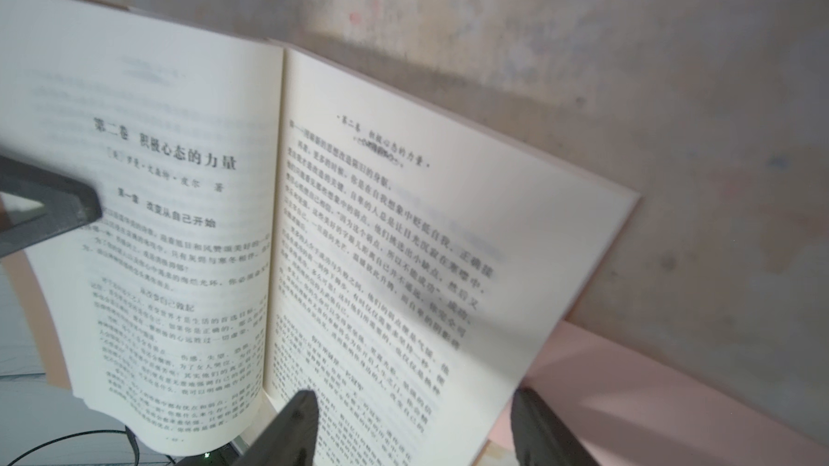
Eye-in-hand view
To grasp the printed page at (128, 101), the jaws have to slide left.
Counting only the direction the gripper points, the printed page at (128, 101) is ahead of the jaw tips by 0.058 metres.
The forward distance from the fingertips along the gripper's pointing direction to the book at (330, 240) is 0.052 metres.
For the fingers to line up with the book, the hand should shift 0.037 metres to the left.
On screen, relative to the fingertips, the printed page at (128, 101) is higher.
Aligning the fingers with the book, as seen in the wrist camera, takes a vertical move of 0.016 metres up.
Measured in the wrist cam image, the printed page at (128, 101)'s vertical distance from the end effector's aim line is 0.069 metres up.
